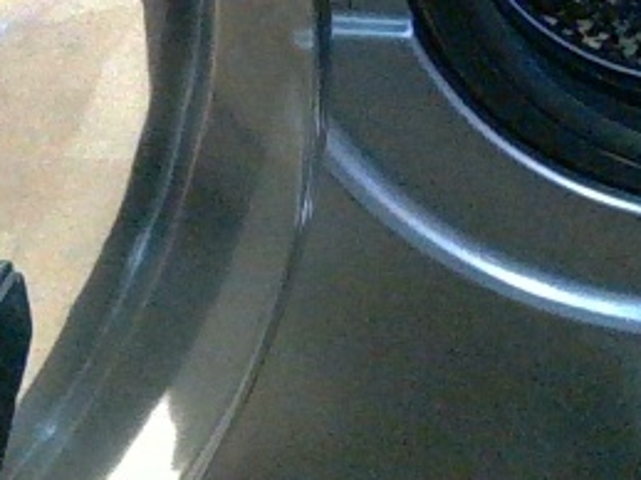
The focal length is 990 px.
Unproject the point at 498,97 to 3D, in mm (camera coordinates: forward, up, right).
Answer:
(468, 68, 85)

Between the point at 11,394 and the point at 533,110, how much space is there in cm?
40.8

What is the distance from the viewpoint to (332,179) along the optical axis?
48.6 cm

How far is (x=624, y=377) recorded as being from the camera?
0.577 meters

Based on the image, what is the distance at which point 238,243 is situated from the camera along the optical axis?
0.288 m

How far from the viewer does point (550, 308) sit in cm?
53.6

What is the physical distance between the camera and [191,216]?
310 mm

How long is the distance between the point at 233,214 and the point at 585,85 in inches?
10.54

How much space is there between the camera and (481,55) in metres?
0.454

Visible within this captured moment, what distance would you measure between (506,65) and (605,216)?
102 mm

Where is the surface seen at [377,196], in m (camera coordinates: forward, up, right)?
(0.489, 0.022, 0.028)

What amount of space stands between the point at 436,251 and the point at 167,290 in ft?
0.749

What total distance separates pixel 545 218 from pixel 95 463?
29.0 centimetres

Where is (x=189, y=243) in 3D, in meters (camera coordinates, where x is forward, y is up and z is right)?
(0.310, -0.001, -0.041)

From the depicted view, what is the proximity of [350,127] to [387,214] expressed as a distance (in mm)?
52

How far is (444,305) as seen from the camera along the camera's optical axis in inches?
21.56

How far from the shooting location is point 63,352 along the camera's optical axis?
0.321m

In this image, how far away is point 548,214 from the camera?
0.506m
